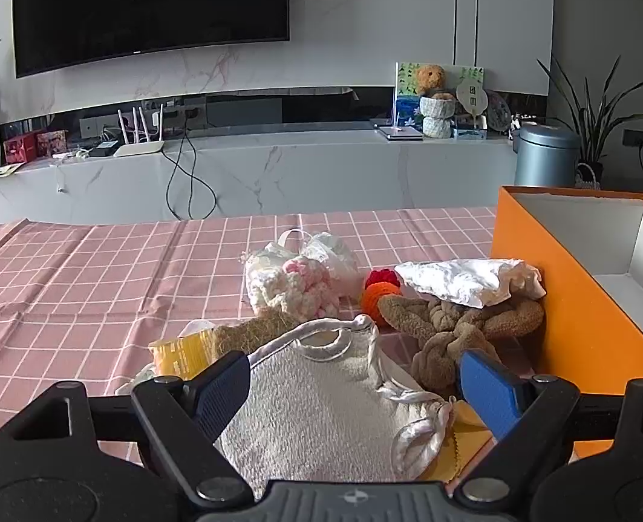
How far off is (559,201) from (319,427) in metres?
0.367

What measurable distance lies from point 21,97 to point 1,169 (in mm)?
338

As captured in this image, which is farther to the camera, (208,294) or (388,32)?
(388,32)

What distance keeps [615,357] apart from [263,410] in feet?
0.732

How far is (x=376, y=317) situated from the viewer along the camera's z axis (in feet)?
1.384

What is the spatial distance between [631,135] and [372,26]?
1487mm

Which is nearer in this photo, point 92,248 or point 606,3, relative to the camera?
point 92,248

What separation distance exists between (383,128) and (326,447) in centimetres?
167.2

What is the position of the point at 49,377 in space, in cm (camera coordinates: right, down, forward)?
(-25.8, 11.0, 35.8)

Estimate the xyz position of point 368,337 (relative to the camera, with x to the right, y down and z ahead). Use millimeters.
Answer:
(31, 52, 302)

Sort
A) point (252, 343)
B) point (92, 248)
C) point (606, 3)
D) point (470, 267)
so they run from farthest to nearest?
1. point (606, 3)
2. point (92, 248)
3. point (470, 267)
4. point (252, 343)

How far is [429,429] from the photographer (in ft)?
0.875

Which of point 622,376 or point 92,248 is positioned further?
point 92,248

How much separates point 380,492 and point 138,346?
393 mm

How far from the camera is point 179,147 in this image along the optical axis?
63.22 inches

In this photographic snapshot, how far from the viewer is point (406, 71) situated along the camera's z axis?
5.616ft

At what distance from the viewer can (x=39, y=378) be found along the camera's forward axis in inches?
14.01

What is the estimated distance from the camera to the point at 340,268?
0.448 meters

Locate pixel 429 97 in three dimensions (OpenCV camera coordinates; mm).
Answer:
(420, -648, 1668)

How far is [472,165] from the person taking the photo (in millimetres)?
1679

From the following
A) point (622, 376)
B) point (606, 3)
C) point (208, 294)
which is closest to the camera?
point (622, 376)

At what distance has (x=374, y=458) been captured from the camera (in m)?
0.255

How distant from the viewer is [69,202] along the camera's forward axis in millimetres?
1606
